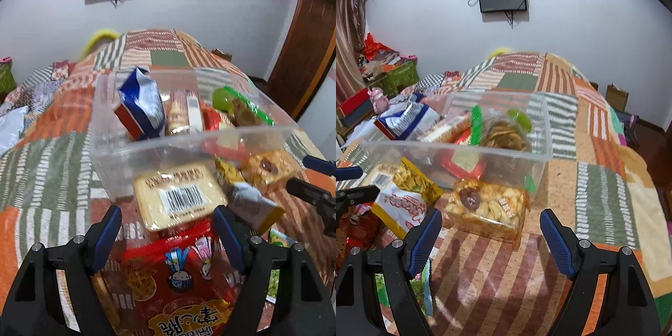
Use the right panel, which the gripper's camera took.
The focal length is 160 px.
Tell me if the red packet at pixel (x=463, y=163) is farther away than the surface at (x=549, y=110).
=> No.
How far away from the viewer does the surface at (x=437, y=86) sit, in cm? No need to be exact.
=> Maybe 88 centimeters.
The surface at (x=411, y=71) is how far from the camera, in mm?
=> The camera is 1294 millimeters from the surface at (x=411, y=71).
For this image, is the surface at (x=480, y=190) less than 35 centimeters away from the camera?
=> Yes.
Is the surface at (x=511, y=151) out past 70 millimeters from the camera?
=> Yes.
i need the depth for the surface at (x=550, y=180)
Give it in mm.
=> Roughly 202 millimeters.
